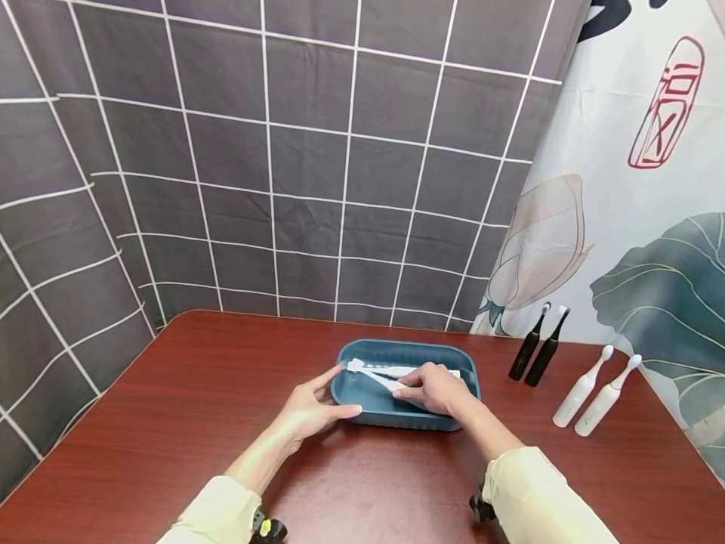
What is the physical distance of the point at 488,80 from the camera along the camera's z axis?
500mm

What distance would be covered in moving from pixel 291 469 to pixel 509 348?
0.49 m

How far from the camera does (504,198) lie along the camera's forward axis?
592mm

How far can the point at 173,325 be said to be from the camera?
0.76 meters

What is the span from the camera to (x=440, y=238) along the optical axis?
25.64 inches

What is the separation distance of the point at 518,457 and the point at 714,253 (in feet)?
1.77

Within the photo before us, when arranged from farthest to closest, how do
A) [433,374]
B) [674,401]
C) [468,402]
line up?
[674,401]
[433,374]
[468,402]

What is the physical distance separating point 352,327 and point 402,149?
1.415 ft

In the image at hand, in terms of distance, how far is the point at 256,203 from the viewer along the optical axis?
648 millimetres

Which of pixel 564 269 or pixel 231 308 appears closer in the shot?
pixel 564 269

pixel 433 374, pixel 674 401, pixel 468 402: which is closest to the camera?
pixel 468 402

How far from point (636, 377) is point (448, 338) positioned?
1.266 ft

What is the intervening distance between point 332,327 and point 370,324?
0.09m

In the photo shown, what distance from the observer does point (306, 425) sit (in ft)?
1.54

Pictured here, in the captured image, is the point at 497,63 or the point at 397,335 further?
the point at 397,335

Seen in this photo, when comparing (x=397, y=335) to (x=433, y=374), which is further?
(x=397, y=335)

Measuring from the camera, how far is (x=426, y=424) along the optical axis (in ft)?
1.82

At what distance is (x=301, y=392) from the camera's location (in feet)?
1.74

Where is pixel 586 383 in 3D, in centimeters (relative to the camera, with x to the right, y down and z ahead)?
(34.9, 19.4, 52.0)

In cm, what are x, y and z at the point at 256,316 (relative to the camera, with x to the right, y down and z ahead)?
(-22.8, 10.7, 79.6)

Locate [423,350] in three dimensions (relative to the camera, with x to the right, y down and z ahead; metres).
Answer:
(0.113, 0.161, 0.646)

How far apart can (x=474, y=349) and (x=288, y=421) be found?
44.5 centimetres

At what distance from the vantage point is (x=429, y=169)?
0.59 metres
